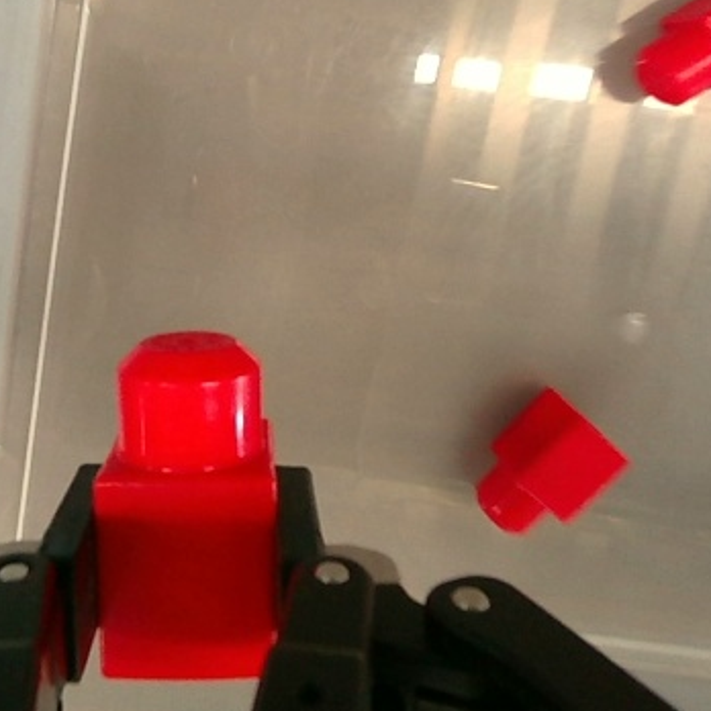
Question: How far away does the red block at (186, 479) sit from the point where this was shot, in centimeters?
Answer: It's roughly 13.3 centimeters from the lens.

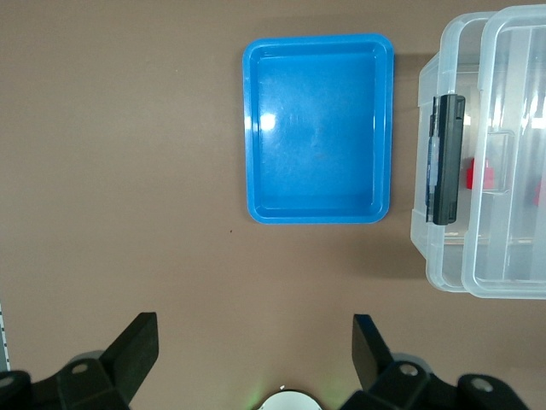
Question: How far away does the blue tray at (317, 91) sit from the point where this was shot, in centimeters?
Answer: It's roughly 61.2 centimeters from the lens.

